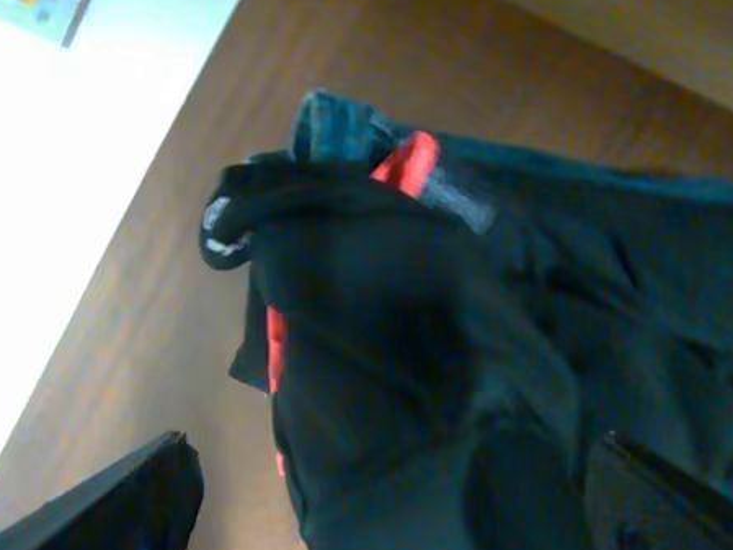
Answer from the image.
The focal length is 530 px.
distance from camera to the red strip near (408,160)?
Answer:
9.9 inches
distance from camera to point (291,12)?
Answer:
20.0 inches
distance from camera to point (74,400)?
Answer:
24.9 inches
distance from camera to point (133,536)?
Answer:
3.0 inches
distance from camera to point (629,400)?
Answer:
9.1 inches
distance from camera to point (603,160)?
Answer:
14.0 inches
